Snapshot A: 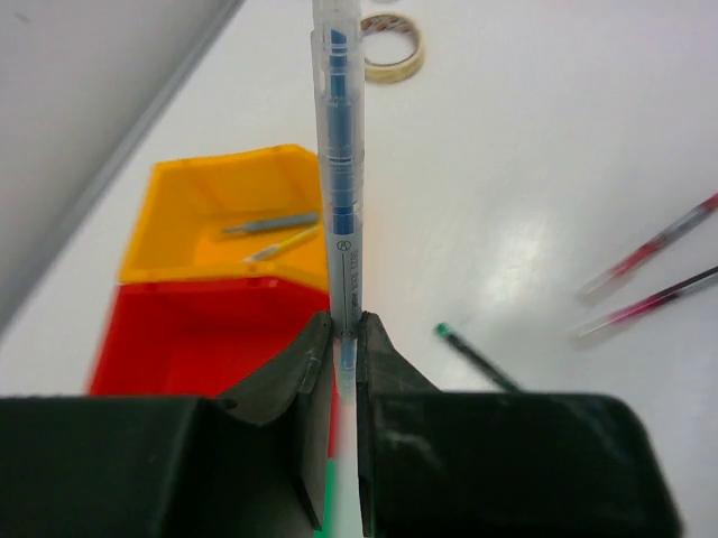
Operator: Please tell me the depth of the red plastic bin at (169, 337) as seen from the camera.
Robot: approx. 15.4 inches
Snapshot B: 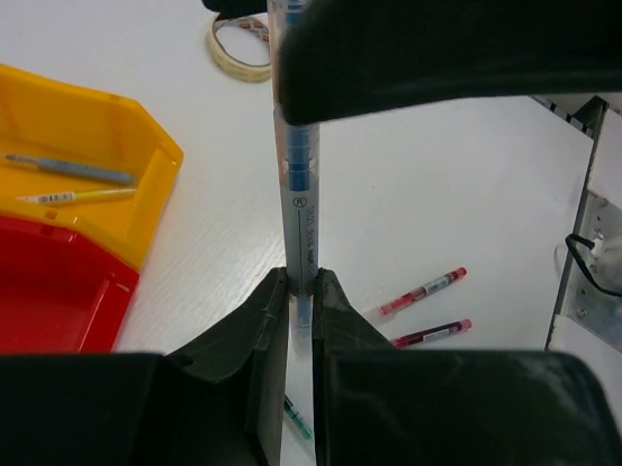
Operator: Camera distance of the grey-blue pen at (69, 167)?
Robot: approx. 14.7 inches
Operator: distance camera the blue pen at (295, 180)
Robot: approx. 4.1 inches
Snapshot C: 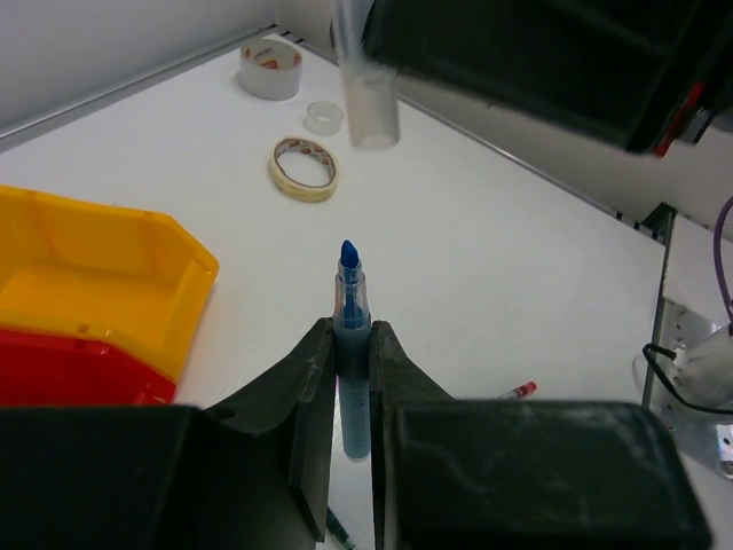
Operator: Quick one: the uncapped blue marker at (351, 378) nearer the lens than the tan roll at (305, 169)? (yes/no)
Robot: yes
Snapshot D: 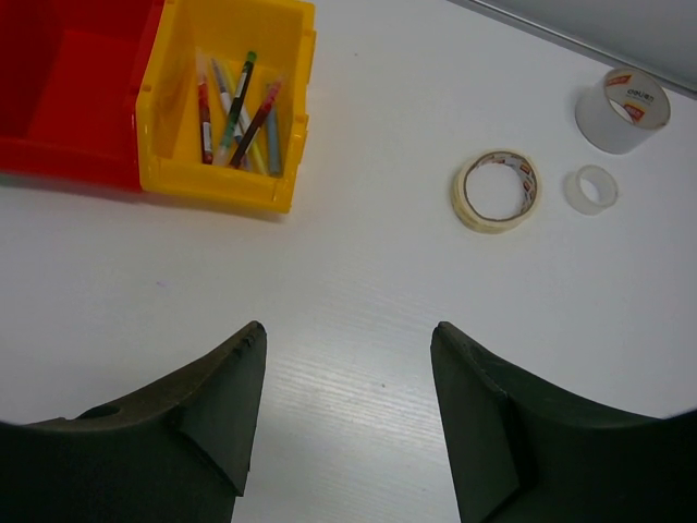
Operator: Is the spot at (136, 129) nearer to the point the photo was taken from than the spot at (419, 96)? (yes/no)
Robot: yes
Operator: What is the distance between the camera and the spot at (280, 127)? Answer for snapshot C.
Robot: approx. 23.1 inches
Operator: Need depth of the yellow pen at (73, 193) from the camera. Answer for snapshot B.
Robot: approx. 14.3 inches
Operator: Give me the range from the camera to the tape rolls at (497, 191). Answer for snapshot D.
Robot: approx. 17.2 inches
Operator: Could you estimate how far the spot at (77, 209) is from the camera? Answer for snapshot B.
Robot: approx. 14.4 inches
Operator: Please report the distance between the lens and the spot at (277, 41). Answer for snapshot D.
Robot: approx. 15.6 inches
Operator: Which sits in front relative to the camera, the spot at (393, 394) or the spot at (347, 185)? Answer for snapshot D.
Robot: the spot at (393, 394)
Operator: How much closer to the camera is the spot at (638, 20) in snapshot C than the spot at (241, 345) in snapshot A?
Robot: 11.0 inches
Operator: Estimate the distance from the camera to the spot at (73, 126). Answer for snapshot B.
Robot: approx. 14.2 inches
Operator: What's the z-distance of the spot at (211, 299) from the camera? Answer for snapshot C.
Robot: approx. 16.2 inches
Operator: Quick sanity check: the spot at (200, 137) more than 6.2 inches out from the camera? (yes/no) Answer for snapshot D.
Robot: yes
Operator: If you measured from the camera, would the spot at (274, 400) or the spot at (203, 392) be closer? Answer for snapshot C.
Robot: the spot at (274, 400)
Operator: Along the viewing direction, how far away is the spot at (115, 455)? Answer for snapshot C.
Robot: approx. 1.3 inches
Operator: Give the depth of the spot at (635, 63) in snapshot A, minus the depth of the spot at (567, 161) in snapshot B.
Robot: -7.3 inches
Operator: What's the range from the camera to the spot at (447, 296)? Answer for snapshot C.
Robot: approx. 18.9 inches
